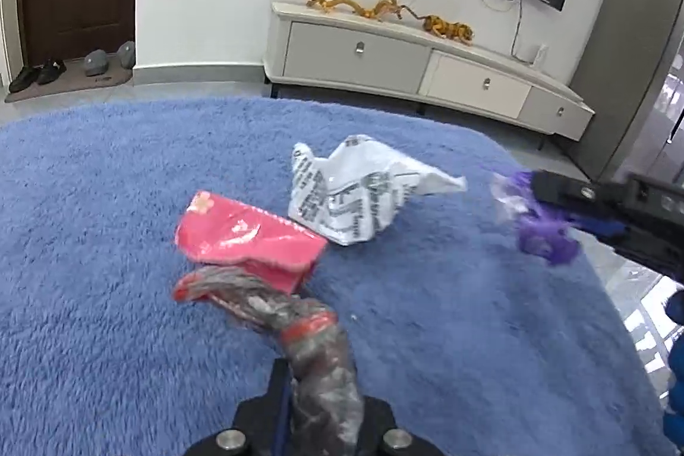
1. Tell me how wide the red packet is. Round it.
3 centimeters
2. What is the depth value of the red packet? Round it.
15 centimeters
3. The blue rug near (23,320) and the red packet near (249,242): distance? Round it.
13 centimeters
